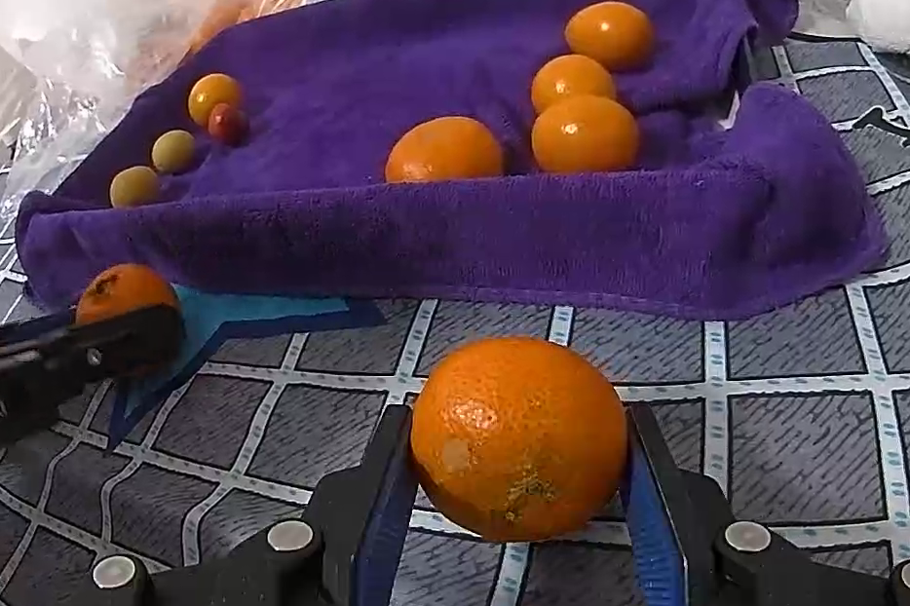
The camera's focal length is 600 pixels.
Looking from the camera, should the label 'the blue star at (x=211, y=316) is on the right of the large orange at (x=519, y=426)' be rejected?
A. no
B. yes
B
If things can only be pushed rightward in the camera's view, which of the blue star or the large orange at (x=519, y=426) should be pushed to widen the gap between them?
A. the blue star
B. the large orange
B
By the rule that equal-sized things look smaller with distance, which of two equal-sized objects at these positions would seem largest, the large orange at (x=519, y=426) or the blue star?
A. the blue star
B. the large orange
B
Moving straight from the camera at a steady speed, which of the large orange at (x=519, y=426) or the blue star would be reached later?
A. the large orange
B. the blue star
B
